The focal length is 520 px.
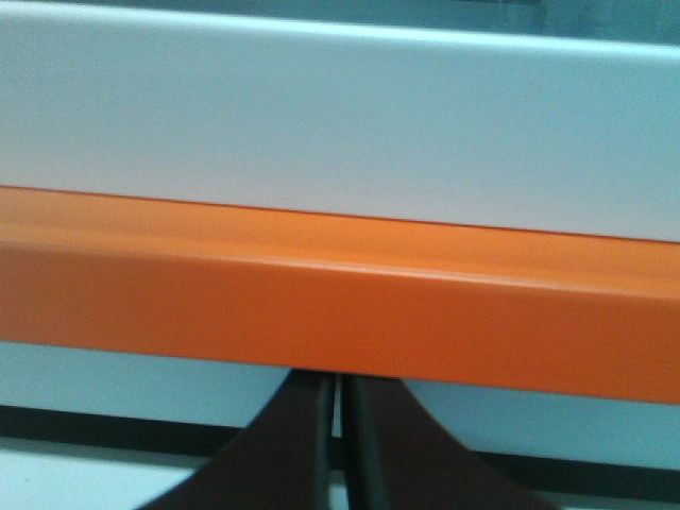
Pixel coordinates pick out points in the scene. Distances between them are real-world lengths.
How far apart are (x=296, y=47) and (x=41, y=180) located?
0.210 ft

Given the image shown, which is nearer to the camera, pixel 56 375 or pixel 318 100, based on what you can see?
pixel 318 100

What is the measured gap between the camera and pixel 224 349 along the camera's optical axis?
0.096 meters

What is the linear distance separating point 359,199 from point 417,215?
1.2 cm

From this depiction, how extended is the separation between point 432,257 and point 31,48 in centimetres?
8.5

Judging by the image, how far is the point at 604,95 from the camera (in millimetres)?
93

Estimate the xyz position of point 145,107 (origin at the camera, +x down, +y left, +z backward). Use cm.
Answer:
(-2.5, 3.9, -10.3)

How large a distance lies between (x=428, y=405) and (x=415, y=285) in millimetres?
69

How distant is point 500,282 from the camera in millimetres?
89

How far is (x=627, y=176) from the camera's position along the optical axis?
100mm

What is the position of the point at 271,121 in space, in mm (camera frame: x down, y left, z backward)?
(-22, 14, -102)

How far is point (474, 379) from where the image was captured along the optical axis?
92 mm

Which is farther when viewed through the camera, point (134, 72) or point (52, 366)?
point (52, 366)

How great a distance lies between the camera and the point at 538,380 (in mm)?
92

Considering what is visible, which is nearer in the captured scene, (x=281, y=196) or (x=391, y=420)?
(x=391, y=420)

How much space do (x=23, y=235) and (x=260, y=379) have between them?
7.6cm

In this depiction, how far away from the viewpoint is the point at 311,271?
9.1 centimetres

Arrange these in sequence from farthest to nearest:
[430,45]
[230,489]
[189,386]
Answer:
1. [189,386]
2. [430,45]
3. [230,489]

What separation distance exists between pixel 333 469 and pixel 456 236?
7.8cm

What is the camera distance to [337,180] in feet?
0.348

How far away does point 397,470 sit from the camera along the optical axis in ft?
0.214

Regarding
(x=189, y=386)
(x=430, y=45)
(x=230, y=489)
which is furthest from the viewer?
(x=189, y=386)

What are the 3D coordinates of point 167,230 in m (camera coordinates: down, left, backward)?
(-0.001, 0.034, -0.101)
